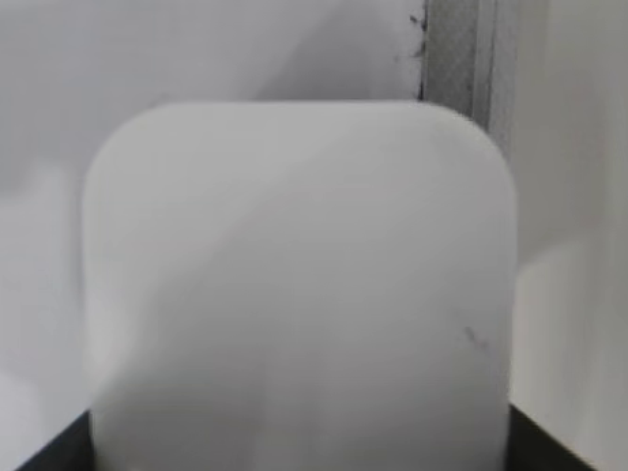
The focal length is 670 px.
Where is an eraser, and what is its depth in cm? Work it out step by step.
Location: (300, 313)
Edges: (90, 377), (508, 377)
Span in pixels = 508 - 90 = 418 px
True span ~ 6.1 cm
Depth = focal length * true span / span in pixels = 670 * 6.1 / 418 = 9.8 cm
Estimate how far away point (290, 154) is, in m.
0.10
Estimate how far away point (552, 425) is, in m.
0.16
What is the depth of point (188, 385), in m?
0.10
